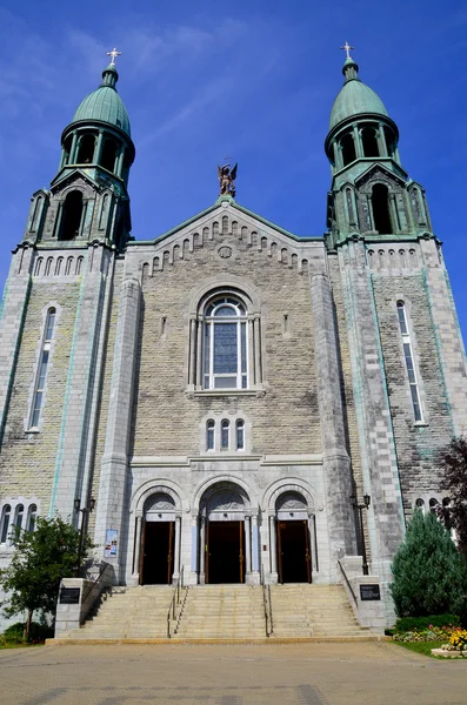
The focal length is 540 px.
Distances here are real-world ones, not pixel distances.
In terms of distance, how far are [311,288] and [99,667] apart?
19.0 m

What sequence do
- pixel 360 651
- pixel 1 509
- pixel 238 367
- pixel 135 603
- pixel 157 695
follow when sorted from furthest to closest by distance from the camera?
pixel 238 367, pixel 1 509, pixel 135 603, pixel 360 651, pixel 157 695

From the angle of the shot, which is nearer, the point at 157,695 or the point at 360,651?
the point at 157,695

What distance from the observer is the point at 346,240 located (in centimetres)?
2634

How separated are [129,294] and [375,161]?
1542 cm

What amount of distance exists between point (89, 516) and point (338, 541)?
9.38 meters

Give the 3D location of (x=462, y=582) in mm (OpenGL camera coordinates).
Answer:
(7124, -7142, -16781)

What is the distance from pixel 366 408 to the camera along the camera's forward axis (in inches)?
867

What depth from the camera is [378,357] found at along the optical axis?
2308cm

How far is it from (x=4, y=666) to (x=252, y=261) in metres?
20.1

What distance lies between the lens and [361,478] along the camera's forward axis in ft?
69.6

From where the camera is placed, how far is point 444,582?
54.5 feet

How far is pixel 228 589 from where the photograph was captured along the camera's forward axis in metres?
18.2

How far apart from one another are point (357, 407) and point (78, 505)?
38.0ft

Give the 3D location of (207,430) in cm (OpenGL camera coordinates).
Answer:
(-108, -325, -2247)

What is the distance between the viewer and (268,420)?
73.7 feet

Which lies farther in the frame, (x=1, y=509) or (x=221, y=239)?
(x=221, y=239)

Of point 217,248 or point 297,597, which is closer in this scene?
point 297,597

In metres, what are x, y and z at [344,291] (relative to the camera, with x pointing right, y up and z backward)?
(5.21, 2.85, -25.44)

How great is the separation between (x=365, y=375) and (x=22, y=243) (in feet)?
57.3

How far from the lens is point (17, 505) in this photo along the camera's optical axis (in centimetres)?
2058

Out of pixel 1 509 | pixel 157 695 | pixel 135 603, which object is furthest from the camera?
pixel 1 509

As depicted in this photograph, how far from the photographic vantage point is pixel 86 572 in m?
18.3
